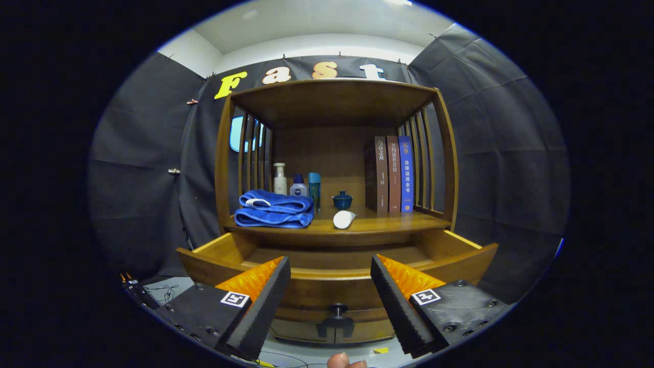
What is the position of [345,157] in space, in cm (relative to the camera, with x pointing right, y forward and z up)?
(5.7, 65.6, 15.4)

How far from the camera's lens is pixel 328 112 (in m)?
0.50

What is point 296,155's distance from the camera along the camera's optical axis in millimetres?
663

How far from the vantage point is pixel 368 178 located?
1.961ft

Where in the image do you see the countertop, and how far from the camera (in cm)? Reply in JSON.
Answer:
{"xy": [388, 224], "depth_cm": 36.3}

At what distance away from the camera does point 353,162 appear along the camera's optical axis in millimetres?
657

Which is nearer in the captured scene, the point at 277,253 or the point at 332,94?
the point at 332,94

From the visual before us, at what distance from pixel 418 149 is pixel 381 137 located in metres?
0.14

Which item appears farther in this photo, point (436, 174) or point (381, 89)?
point (436, 174)

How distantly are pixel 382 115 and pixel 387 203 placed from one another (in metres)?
0.35

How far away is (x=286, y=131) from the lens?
0.66 metres

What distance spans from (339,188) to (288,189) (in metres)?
0.20

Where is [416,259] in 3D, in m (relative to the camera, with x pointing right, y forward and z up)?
(0.215, 0.352, -0.199)

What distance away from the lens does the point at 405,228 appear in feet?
1.05

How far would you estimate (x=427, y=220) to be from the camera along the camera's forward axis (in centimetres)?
36.0

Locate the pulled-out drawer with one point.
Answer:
(337,286)

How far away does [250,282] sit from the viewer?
88 mm

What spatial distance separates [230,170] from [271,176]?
0.54m
